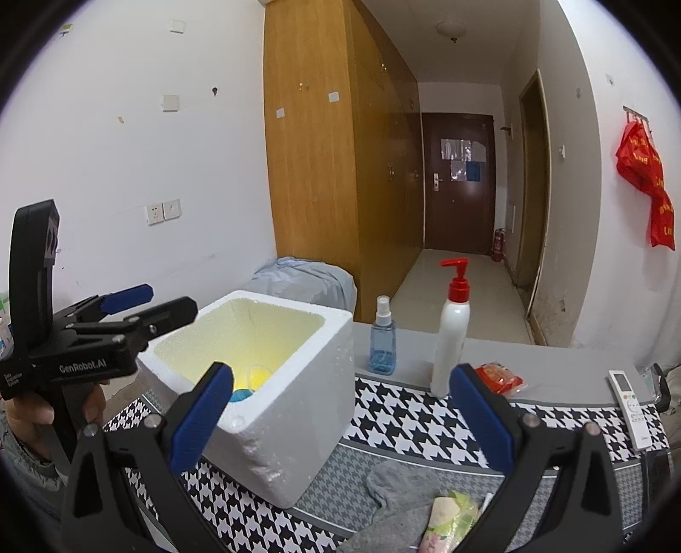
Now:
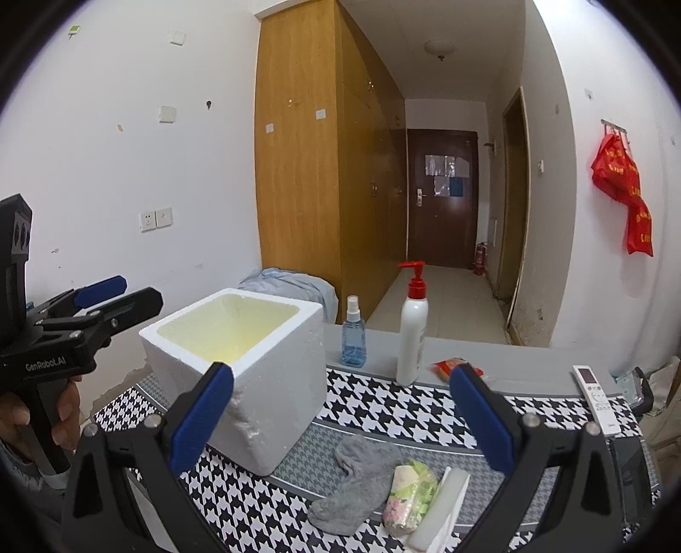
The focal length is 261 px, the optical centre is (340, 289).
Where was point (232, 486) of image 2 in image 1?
[250, 518]
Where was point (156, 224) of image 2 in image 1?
[164, 217]
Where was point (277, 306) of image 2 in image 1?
[298, 314]
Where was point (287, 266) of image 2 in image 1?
[304, 254]
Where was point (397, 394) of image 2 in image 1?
[432, 407]
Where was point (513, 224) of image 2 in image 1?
[533, 210]
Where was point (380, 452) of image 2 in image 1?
[416, 479]
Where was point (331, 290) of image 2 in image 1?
[349, 279]
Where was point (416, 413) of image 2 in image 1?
[453, 430]
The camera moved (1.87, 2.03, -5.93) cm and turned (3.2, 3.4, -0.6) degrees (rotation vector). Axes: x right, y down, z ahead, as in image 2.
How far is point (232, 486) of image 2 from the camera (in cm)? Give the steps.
Same point in image 1: (250, 518)
Lens distortion: too large to triangulate
Depth ≈ 22.2 cm
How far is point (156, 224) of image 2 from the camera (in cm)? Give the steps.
Same point in image 1: (164, 217)
Lens distortion: too large to triangulate
Depth ≈ 95.7 cm
